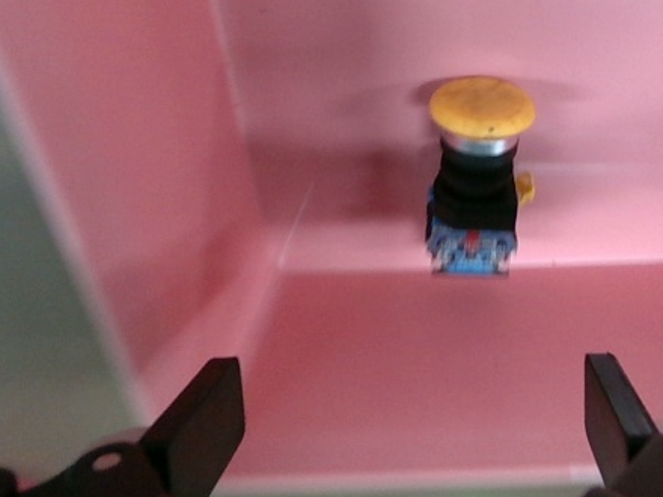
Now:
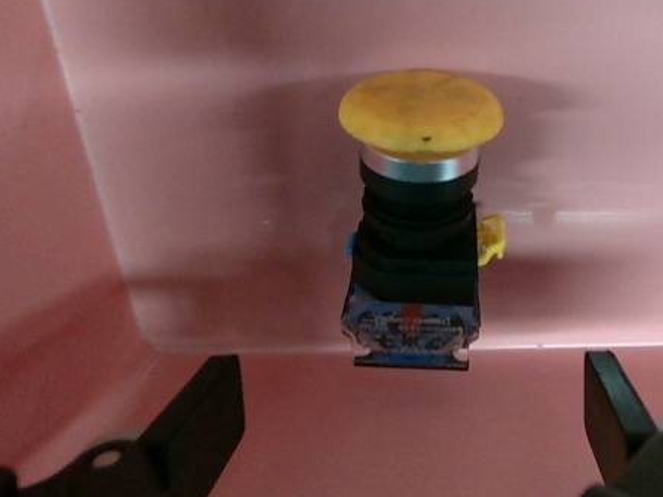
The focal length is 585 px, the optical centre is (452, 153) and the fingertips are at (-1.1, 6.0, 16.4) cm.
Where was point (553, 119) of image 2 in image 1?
[567, 107]
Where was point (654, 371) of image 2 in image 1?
[634, 281]
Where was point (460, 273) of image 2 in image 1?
[504, 212]
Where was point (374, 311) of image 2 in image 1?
[448, 235]
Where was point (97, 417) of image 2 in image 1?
[243, 316]
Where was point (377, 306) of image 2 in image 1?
[450, 232]
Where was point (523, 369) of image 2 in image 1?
[544, 279]
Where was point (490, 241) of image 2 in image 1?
[524, 190]
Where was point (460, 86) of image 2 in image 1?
[506, 89]
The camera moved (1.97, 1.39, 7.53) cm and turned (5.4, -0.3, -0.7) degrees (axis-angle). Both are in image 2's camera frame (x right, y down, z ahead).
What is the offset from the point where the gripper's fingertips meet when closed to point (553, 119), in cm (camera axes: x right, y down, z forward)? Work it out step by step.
In image 1: (567, 107)
Lens distortion: small
With the camera's turn undone = (567, 107) rotated by (-5.4, 0.3, 0.7) degrees = (570, 164)
Parallax in y = 164 - 119 = 45 px
Pixels from centre = 164 - 153 = 11 px
Depth = (focal length * move down - pixels from centre * move ahead) / parallax = (585 * 1.39 - 11 * 7.53) / 45 = (813.15 - 82.83) / 45 = 730.32 / 45 = 16.2 cm
Right of the camera = (x - centre x) * depth / focal length = (553 - 452) * 16.2 / 585 = 2.8 cm
Down from the camera = (y - centre y) * depth / focal length = (119 - 153) * 16.2 / 585 = -0.9 cm
Offset = (right, down, depth) - fingertips = (2.8, -0.9, 16.2) - (-1.1, 6.0, 16.4) = (3.9, -6.9, -0.2) cm
Between the fingers? no
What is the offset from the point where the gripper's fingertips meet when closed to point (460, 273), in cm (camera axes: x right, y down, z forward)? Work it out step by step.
In image 1: (504, 212)
Lens distortion: small
With the camera's turn undone = (504, 212) rotated by (-5.4, 0.3, 0.7) degrees = (507, 269)
Parallax in x = 507 - 460 = 47 px
Pixels from centre = 507 - 452 = 55 px
Depth = (focal length * move right - pixels from centre * move ahead) / parallax = (585 * 1.97 - 55 * 7.53) / 47 = (1152.45 - 414.15) / 47 = 738.3 / 47 = 15.7 cm
Right of the camera = (x - centre x) * depth / focal length = (460 - 452) * 15.7 / 585 = 0.2 cm
Down from the camera = (y - centre y) * depth / focal length = (273 - 153) * 15.7 / 585 = 3.2 cm
Offset = (right, down, depth) - fingertips = (0.2, 3.2, 15.7) - (-1.1, 6.0, 16.4) = (1.3, -2.8, -0.7) cm
Between the fingers? no
